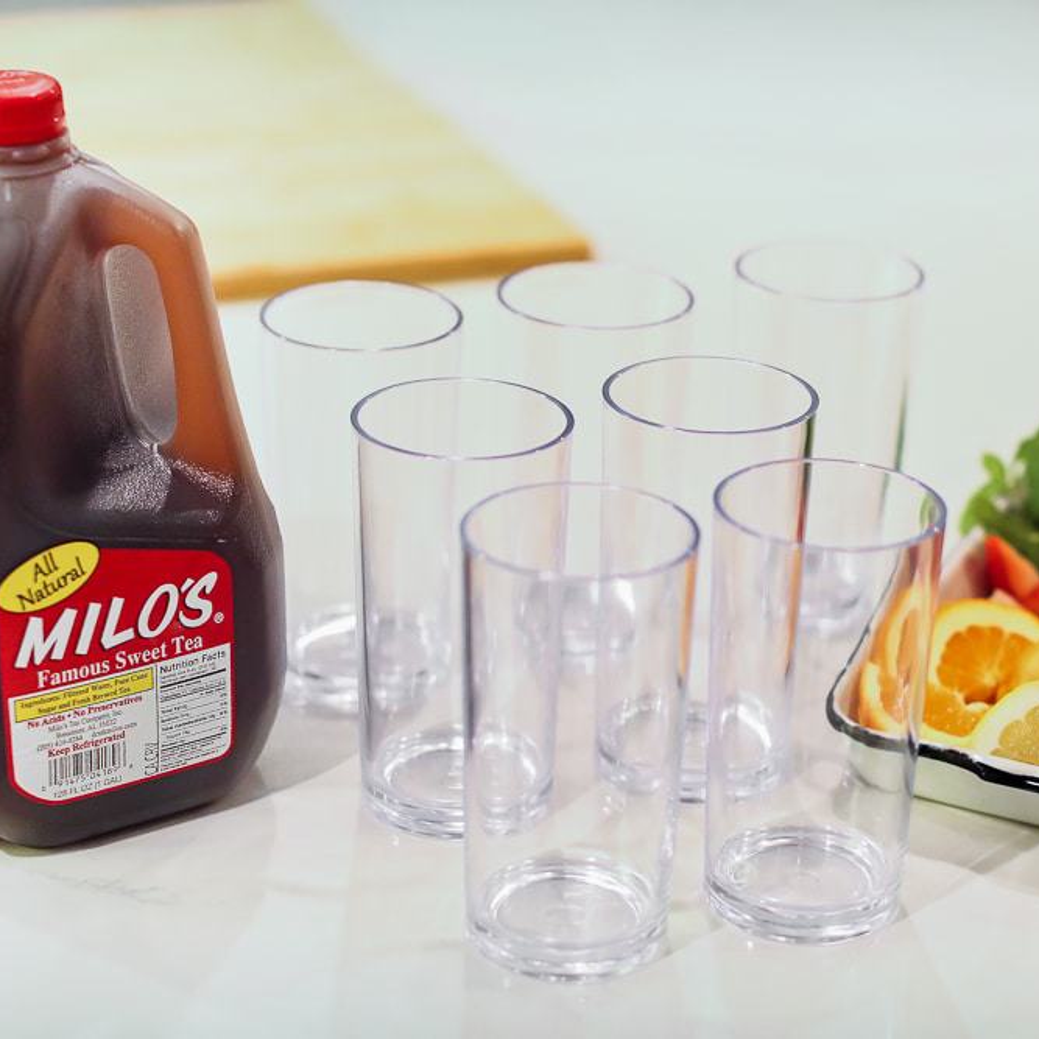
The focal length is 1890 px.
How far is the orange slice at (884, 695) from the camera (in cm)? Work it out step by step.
Endpoints: (880, 666), (880, 733)
Real span: about 3.0 cm
Span in pixels = 733 - 666 = 67 px
Distance from the camera = focal length * real span / span in pixels = 1890 * 3.0 / 67 = 84.6 cm
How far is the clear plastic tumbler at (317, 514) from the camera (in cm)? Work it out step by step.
Endpoints: (352, 279), (352, 714)
Real span: about 23.3 cm
Span in pixels = 714 - 279 = 435 px
Distance from the camera = focal length * real span / span in pixels = 1890 * 23.3 / 435 = 101.2 cm
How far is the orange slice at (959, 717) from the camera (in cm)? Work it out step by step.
Endpoints: (927, 682), (989, 709)
Real span: about 3.4 cm
Span in pixels = sqrt((989 - 927)^2 + (709 - 682)^2) = 68 px
Distance from the camera = focal length * real span / span in pixels = 1890 * 3.4 / 68 = 94.5 cm
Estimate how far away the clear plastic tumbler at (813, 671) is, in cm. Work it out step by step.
Endpoints: (825, 458), (810, 943)
Real span: about 21.5 cm
Span in pixels = sqrt((825 - 810)^2 + (943 - 458)^2) = 485 px
Distance from the camera = focal length * real span / span in pixels = 1890 * 21.5 / 485 = 83.8 cm
